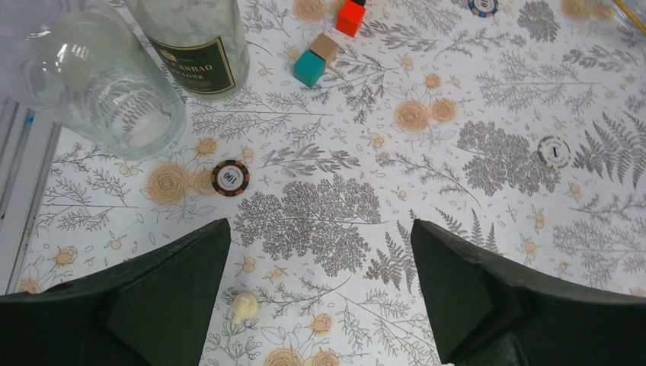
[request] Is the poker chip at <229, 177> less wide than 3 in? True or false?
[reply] True
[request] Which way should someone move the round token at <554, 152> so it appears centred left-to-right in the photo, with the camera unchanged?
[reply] Left
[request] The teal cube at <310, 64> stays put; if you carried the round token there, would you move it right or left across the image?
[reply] Left
